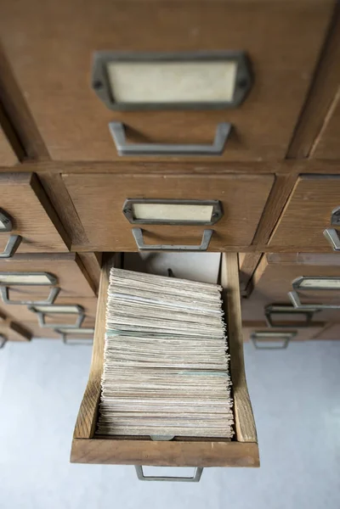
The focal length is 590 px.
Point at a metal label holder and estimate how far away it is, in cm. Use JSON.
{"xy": [170, 58], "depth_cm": 32.1}
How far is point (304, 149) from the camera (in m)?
0.39
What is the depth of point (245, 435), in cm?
46.6
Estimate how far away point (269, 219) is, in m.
0.48
